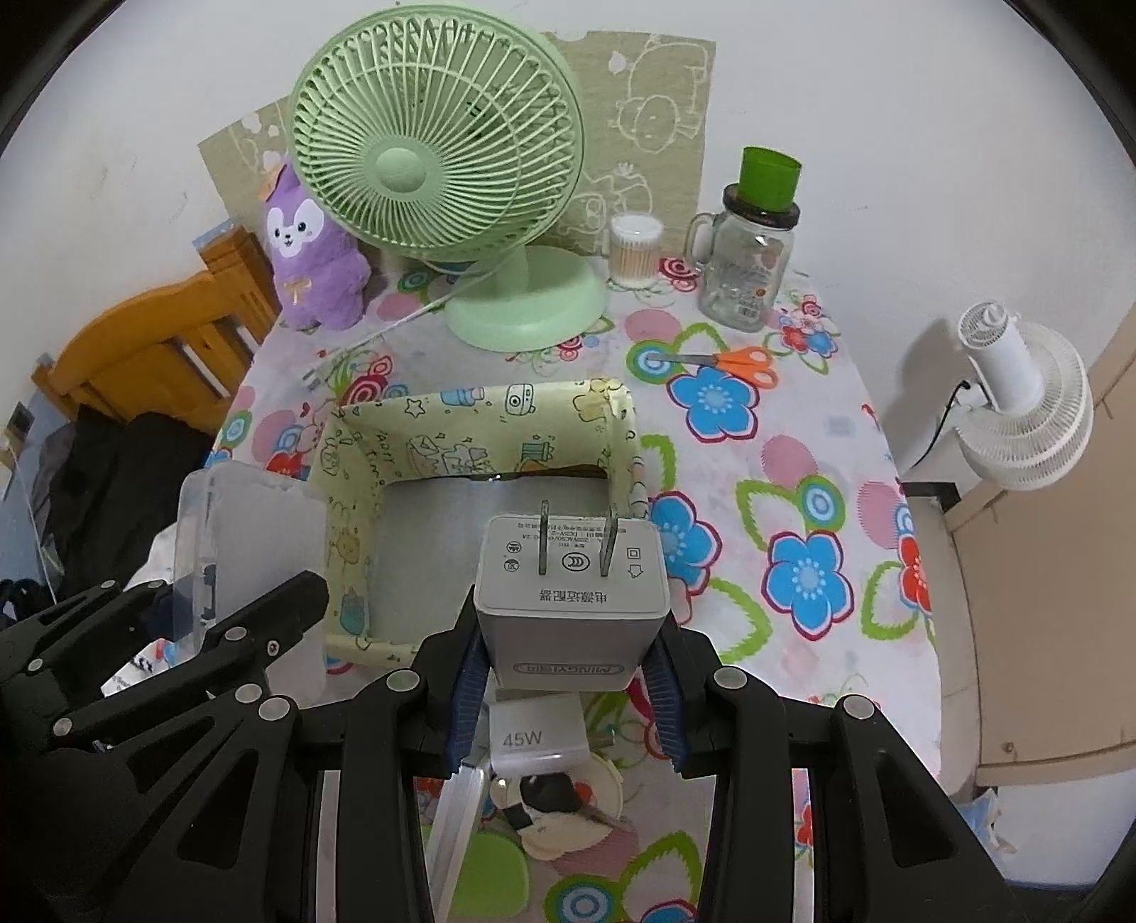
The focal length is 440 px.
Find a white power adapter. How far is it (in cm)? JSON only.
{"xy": [572, 579], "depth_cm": 8.8}
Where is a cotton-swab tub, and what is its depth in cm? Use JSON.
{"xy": [636, 249], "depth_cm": 40.0}
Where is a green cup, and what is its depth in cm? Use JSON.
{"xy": [769, 181], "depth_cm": 26.8}
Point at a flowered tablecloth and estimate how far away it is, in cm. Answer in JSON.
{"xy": [782, 455], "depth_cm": 33.6}
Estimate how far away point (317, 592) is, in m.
0.131
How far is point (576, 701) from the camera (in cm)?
23.7
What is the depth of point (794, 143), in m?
0.323
